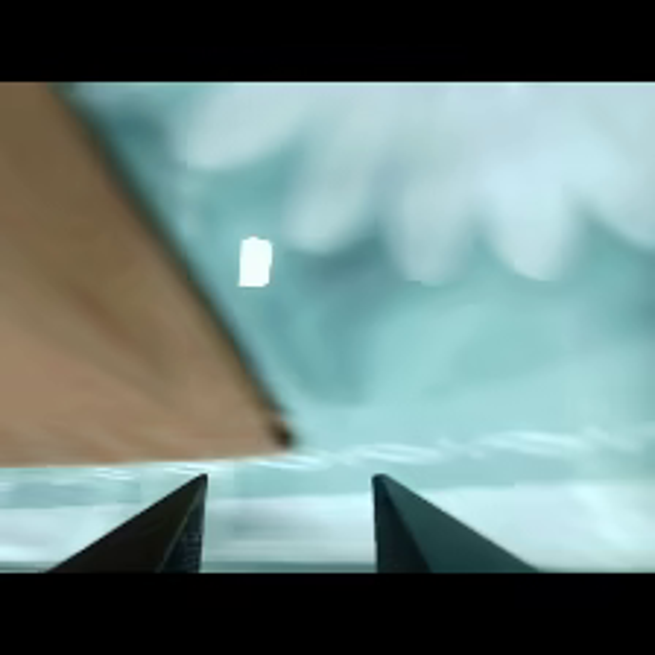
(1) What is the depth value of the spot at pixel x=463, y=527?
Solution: Depth: 6.2 inches.
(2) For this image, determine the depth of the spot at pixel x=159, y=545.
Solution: It's about 5.7 inches away.
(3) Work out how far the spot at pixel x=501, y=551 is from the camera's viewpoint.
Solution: About 5.6 inches.
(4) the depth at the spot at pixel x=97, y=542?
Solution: Around 5.7 inches.
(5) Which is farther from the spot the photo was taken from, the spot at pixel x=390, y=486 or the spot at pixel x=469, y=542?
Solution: Farther: the spot at pixel x=390, y=486
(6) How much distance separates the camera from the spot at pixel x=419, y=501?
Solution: That's 6.8 inches.
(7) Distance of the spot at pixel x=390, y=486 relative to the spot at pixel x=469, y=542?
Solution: 1.6 inches or so.
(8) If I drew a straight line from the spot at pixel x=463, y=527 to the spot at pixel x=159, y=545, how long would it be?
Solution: Somewhere around 2.7 inches.
